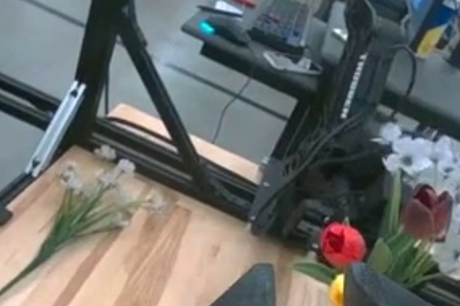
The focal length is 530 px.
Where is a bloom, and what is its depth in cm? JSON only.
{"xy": [342, 243], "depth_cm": 40.7}
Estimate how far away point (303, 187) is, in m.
0.773
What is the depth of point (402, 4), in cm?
71.9
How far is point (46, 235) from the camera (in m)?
0.663
